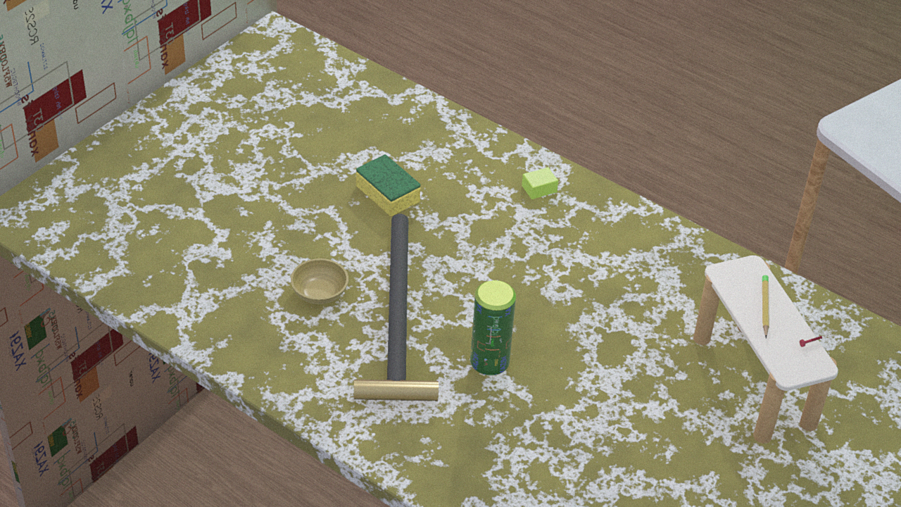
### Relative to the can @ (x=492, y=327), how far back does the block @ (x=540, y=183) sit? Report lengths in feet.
roughly 1.0 feet

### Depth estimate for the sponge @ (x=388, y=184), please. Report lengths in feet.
roughly 7.7 feet

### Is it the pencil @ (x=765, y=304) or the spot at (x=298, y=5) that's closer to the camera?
the pencil @ (x=765, y=304)

